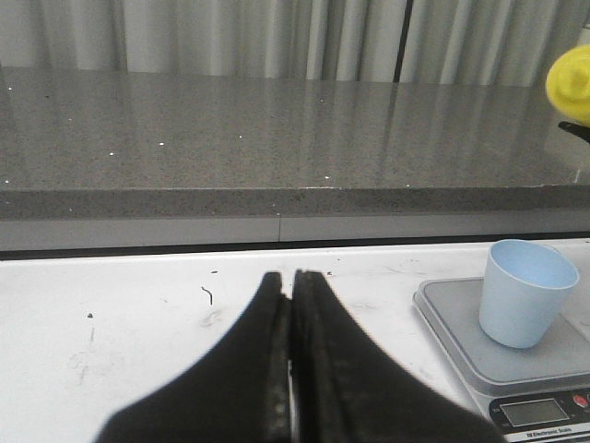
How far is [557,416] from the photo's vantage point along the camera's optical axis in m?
0.382

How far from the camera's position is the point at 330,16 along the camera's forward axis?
1140 mm

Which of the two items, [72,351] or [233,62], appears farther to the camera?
[233,62]

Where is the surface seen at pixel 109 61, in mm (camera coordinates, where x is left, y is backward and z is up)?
(455, -1111, 340)

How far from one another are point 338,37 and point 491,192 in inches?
27.34

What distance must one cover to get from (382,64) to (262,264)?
796 mm

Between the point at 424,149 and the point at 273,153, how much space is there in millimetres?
252

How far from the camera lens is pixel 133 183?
22.05 inches

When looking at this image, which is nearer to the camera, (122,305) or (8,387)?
(8,387)

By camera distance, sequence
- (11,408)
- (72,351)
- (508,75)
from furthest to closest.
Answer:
1. (508,75)
2. (72,351)
3. (11,408)

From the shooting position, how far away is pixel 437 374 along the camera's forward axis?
0.442 meters

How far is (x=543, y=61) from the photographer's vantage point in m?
1.258

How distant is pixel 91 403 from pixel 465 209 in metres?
0.507

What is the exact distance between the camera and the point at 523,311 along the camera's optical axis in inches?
15.80

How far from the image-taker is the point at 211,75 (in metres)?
1.141

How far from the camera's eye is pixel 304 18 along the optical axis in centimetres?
113.1

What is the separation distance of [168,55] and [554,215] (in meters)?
0.907

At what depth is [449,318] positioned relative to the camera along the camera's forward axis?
0.461 m

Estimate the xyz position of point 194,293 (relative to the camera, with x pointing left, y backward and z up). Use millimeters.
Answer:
(117, -526, -108)

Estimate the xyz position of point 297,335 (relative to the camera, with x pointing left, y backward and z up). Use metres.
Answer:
(0.000, -0.103, -0.031)

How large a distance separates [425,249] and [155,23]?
0.819 meters

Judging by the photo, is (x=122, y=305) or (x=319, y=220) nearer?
(x=122, y=305)

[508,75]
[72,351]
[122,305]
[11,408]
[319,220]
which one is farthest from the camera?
[508,75]
